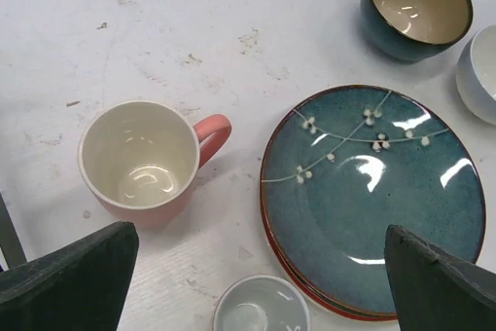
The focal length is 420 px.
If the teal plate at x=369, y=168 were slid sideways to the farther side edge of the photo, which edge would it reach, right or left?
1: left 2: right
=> 1
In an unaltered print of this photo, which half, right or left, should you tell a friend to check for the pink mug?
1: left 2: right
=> 1
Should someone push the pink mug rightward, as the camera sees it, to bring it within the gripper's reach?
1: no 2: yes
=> 2
